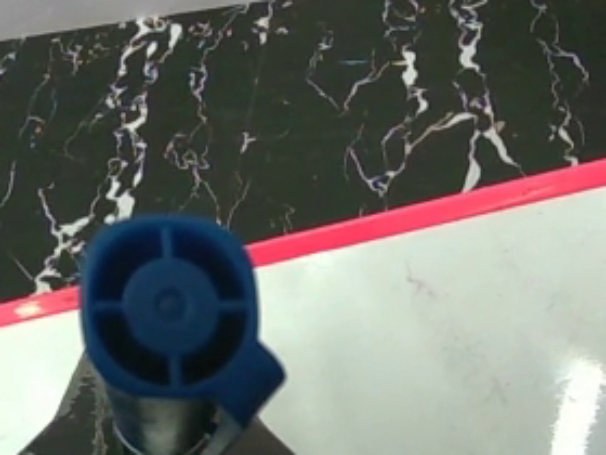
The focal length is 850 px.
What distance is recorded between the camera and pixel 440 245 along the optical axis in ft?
0.705

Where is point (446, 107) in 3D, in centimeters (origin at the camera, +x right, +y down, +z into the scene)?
(7.8, -6.6, 48.9)

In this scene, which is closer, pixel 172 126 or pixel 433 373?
pixel 433 373

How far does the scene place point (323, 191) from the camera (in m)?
0.468

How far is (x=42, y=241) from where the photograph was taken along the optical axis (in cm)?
49.2

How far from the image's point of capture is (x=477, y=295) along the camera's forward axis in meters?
0.213

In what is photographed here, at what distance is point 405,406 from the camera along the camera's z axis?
21.3 cm

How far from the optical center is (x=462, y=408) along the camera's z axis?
8.32 inches

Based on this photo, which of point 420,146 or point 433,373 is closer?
point 433,373

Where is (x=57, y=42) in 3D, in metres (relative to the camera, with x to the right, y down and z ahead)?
(-0.181, -0.137, 0.614)

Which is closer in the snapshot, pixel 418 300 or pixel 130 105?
pixel 418 300

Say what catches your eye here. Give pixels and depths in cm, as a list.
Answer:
- blue marker [169,330]: 5.9 cm

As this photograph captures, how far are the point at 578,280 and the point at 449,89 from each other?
0.300 meters

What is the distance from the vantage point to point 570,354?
0.210m

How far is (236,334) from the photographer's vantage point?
61 mm

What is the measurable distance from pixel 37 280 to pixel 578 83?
315mm

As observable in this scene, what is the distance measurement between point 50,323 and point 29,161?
342mm

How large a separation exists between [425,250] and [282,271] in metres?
0.035
